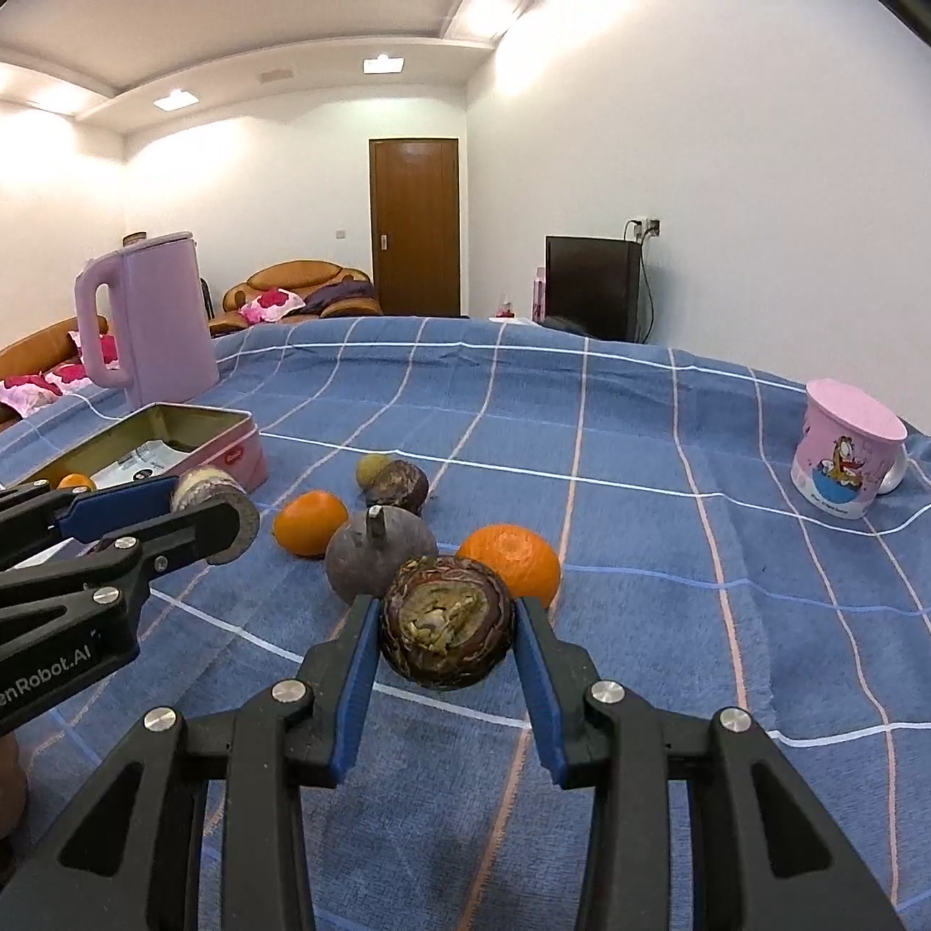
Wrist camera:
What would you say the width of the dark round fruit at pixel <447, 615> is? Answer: 1.3 inches
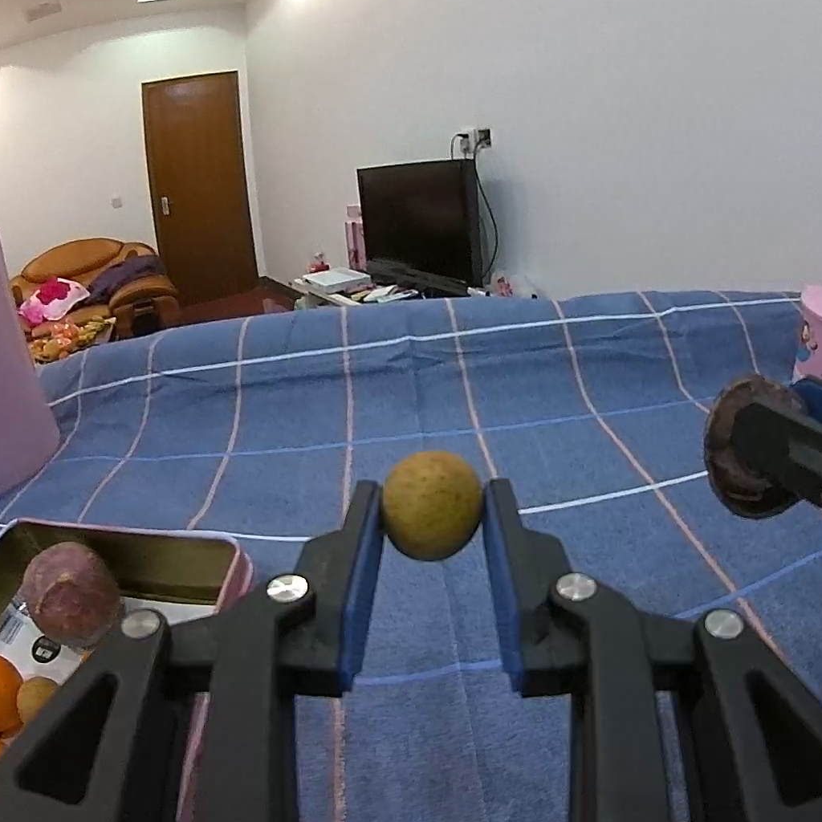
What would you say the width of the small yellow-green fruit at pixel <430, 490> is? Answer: 0.9 inches
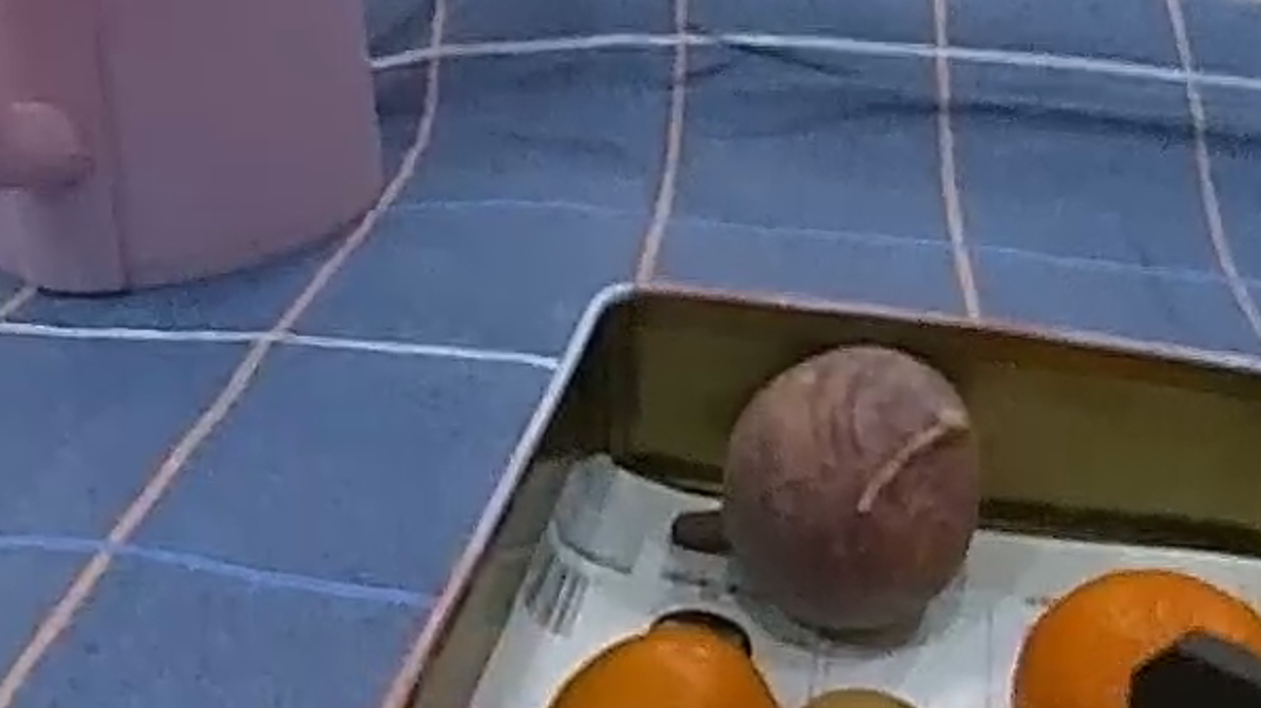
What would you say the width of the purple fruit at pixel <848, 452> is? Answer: 1.7 inches
